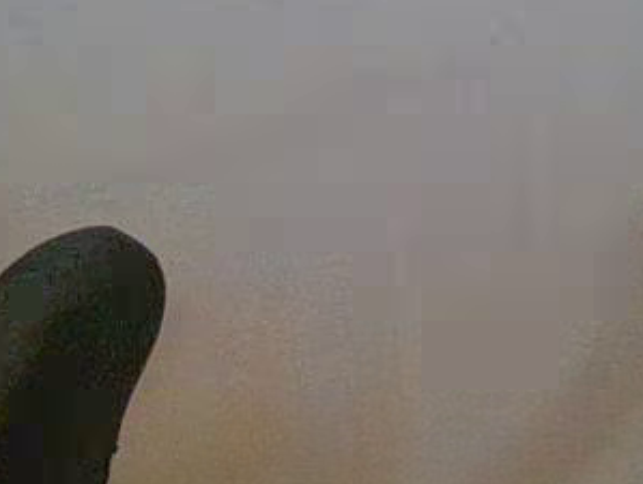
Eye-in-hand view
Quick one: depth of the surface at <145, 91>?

The depth is 304 mm.

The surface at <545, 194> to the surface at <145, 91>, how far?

About 218 mm.

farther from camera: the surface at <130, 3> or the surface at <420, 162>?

Probably the surface at <420, 162>.

